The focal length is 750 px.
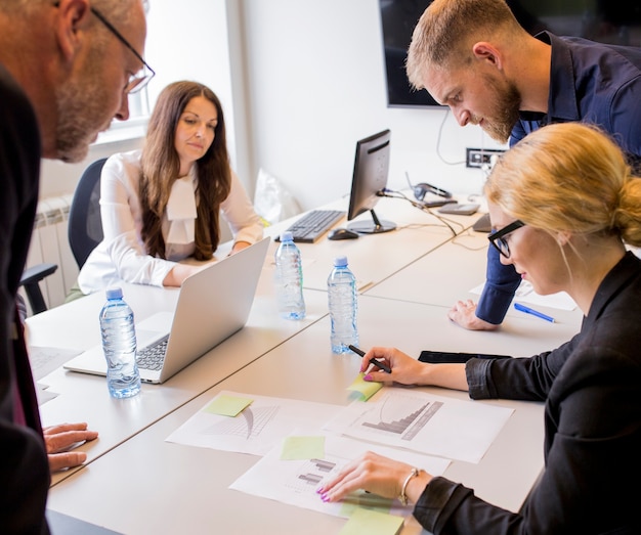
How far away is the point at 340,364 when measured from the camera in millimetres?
1754

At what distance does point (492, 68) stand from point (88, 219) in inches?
63.5

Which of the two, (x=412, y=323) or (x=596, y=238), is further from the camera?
(x=412, y=323)

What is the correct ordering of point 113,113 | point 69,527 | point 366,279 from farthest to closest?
point 366,279 → point 69,527 → point 113,113

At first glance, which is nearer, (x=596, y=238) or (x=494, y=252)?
(x=596, y=238)

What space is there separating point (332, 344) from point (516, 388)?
48cm

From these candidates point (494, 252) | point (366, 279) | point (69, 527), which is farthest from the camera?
point (366, 279)

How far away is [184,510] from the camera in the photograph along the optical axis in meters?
1.22

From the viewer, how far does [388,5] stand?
3.61 metres

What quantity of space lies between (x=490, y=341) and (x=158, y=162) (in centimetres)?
137

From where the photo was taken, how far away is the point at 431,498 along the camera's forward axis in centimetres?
117

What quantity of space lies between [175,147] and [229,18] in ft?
5.53

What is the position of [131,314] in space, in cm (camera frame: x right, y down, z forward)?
(-43, 11, 171)

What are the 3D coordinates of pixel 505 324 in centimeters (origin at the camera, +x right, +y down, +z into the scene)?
(49, 15, 197)

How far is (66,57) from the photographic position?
88 centimetres

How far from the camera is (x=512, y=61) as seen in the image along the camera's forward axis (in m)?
1.89

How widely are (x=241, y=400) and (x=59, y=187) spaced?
7.84 feet

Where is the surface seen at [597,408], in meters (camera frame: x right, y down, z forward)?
(0.38, 0.20, 1.03)

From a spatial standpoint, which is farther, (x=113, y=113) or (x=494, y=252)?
(x=494, y=252)

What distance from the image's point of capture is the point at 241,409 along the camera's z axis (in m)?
1.54

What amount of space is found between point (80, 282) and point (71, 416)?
3.88 ft

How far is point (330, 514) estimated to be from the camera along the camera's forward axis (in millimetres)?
1198

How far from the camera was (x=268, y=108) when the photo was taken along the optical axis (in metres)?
4.23
